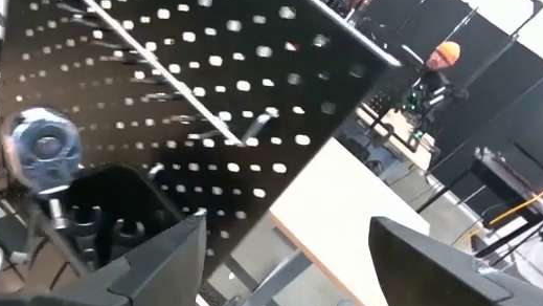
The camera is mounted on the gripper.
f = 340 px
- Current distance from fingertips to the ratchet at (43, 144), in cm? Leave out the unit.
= 15.0
